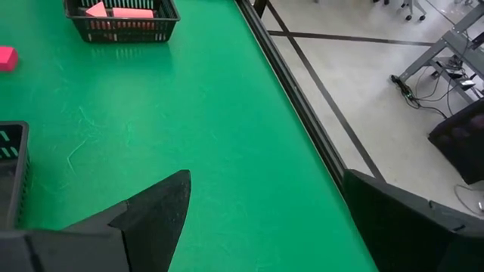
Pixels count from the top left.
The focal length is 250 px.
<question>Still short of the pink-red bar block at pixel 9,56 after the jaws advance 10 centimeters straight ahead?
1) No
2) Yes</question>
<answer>2</answer>
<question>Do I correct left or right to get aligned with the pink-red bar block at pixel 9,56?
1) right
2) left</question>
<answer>2</answer>
